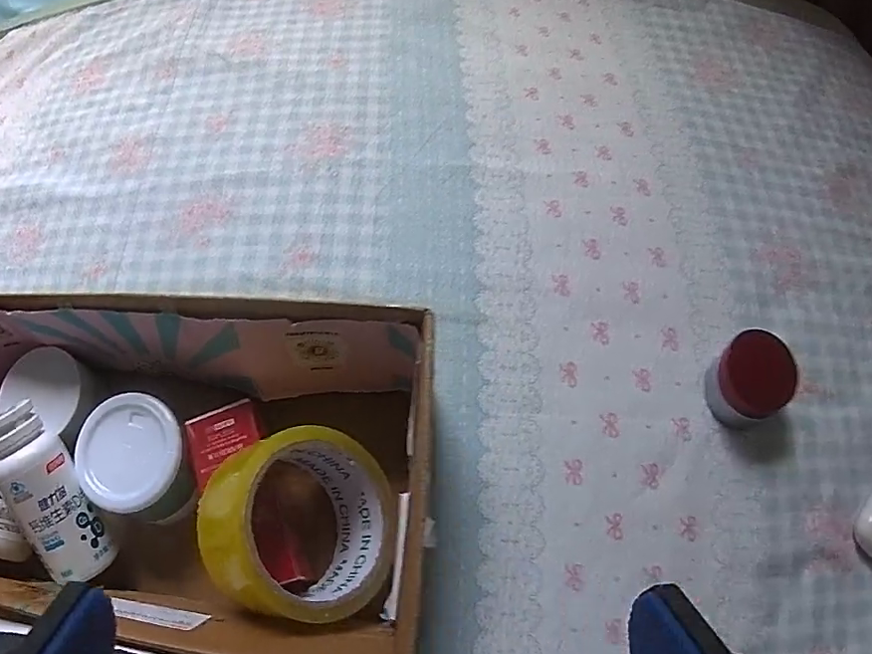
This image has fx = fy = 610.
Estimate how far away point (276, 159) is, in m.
0.413
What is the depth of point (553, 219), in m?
0.372
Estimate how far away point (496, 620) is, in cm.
30.6
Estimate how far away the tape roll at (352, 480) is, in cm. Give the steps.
Actual size ≈ 8.7 cm
Edges: (296, 427), (296, 619)
Apparent size = 619 − 427 = 192 px
Depth = focal length × actual size ÷ apparent size = 610 × 8.7 ÷ 192 = 27.6 cm
